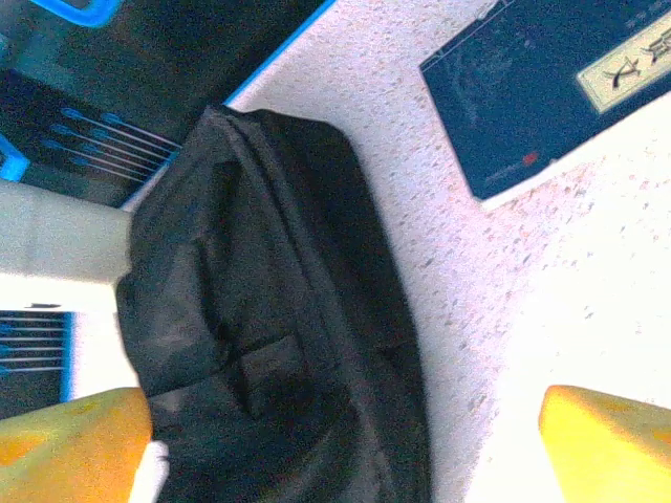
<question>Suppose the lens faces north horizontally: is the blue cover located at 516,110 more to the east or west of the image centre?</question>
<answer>east</answer>
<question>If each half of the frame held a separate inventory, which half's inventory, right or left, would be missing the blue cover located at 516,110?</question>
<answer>left</answer>
